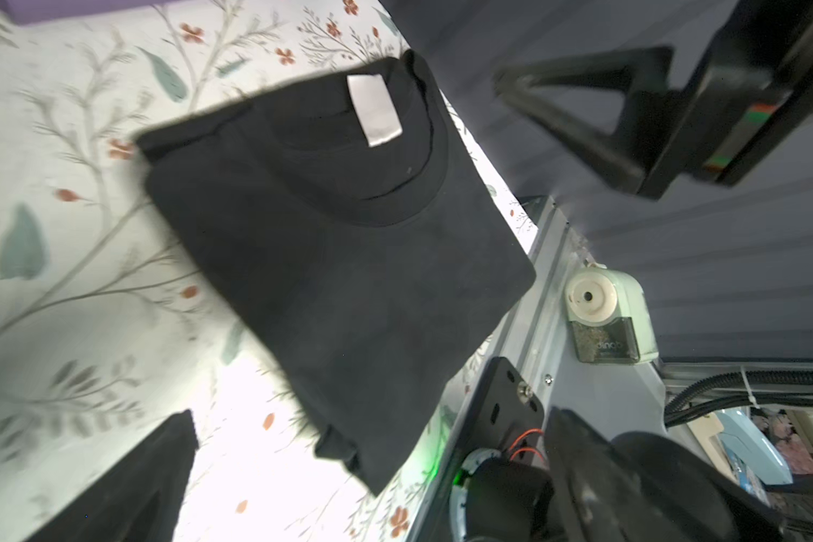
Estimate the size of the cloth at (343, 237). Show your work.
True span ≈ 21.1 cm
Endpoints: (268, 93), (433, 408)
Span in pixels = √((433 - 268)² + (408 - 93)²) = 356 px
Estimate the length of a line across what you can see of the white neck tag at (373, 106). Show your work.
True span ≈ 4.8 cm
Endpoints: (361, 75), (387, 141)
Span in pixels = √((387 - 361)² + (141 - 75)²) = 71 px
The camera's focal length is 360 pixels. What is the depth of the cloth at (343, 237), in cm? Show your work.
Distance from the camera = focal length · true span / span in pixels = 360 · 21.1 / 356 = 21.3 cm
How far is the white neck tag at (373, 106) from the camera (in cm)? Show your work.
Distance from the camera = focal length · true span / span in pixels = 360 · 4.8 / 71 = 24.3 cm
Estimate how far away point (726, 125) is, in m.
0.116
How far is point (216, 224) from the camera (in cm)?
17.8
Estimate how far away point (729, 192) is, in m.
0.337
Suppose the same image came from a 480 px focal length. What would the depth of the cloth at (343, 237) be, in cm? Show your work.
Distance from the camera = focal length · true span / span in pixels = 480 · 21.1 / 356 = 28.4 cm
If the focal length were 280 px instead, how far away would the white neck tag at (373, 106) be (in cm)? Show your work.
Distance from the camera = focal length · true span / span in pixels = 280 · 4.8 / 71 = 18.9 cm
